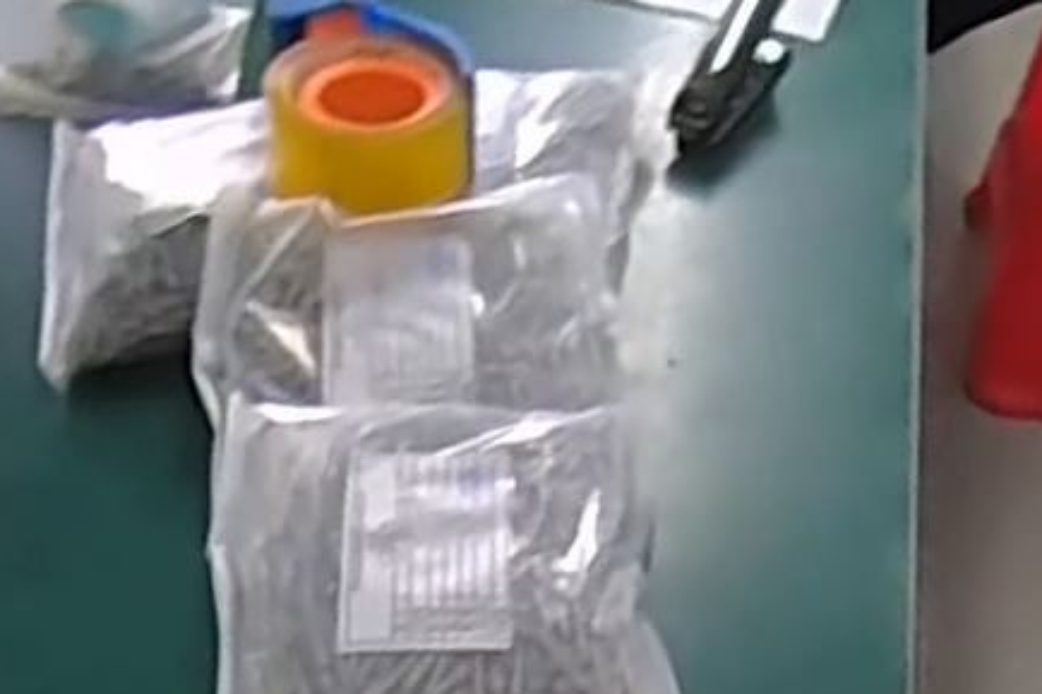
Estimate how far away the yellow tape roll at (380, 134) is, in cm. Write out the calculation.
Opposite edges: (268, 124), (471, 124)
Actual size ≈ 10.3 cm
Size in the image = 471 − 268 = 203 px
Focal length ≈ 1700 px
Distance from the camera = focal length × actual size / size in the image = 1700 × 10.3 / 203 = 86.3 cm
